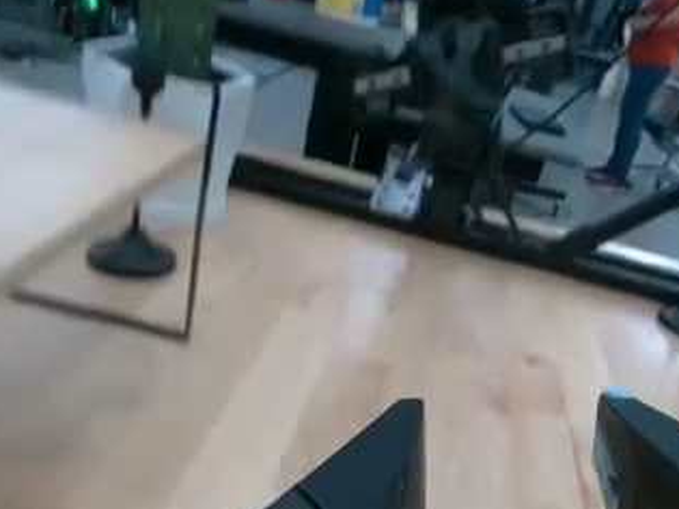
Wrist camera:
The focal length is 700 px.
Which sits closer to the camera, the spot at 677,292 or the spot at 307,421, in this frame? The spot at 307,421.
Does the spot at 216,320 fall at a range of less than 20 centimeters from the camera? No.
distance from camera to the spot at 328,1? 125.6 centimeters.
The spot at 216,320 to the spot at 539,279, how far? 37.5 centimeters.
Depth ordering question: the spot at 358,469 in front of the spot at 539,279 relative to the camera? Yes.
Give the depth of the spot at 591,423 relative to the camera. 50.7 centimeters.
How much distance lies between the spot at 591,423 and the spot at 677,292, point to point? 33.9 centimeters.
